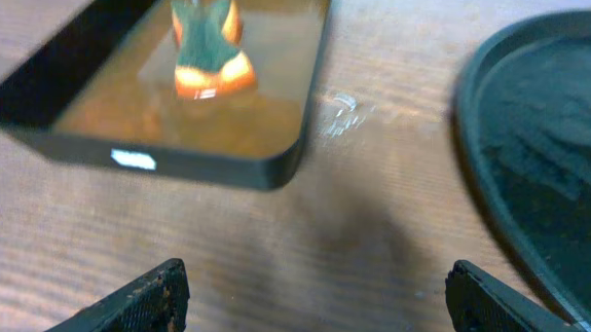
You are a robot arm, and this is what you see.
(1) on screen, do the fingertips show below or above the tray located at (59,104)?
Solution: Below
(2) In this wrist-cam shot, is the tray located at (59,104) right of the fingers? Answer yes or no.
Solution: No
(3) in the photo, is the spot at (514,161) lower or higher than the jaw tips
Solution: Higher
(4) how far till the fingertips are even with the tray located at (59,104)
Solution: 6.2 inches
